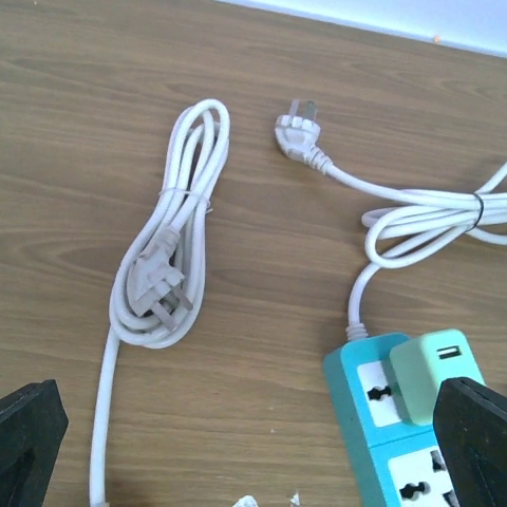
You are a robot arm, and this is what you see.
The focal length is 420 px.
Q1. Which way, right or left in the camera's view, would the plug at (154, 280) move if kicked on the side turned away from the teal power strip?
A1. Right.

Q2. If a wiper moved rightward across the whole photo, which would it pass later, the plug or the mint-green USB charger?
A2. The mint-green USB charger.

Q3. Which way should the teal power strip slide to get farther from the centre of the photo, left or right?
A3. Right.

